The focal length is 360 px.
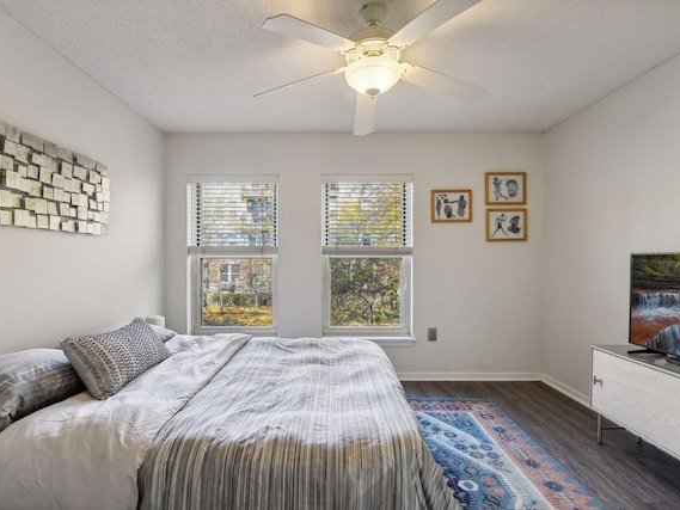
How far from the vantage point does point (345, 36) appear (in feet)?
6.76

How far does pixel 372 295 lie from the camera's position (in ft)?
12.5

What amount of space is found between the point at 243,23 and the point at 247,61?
0.39m

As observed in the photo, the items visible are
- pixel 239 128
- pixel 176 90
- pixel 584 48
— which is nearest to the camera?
pixel 584 48

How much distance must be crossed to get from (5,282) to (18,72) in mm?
1155

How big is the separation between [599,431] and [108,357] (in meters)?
3.04

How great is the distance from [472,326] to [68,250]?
351cm

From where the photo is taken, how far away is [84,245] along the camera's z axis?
2479 millimetres

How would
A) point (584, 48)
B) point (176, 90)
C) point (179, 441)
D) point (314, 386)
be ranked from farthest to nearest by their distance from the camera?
point (176, 90) → point (584, 48) → point (314, 386) → point (179, 441)

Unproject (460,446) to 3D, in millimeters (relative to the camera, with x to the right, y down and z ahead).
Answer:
(791, 1253, 2340)

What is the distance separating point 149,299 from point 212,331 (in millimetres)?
724

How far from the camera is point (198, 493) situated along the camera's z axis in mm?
1208

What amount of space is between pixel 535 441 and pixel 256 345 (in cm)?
205

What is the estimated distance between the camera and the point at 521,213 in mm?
3675

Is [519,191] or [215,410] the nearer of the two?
[215,410]

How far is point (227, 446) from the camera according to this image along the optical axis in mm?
1268

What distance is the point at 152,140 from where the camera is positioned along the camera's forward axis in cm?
342

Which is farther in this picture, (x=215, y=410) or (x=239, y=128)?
(x=239, y=128)

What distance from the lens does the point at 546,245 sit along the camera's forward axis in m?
3.62

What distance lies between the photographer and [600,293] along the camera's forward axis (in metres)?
2.93

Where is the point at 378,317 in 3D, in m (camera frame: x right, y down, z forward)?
(0.41, 0.66, 3.80)

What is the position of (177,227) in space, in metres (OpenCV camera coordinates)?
(-1.68, -0.29, 3.69)

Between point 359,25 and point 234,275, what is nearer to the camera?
point 359,25
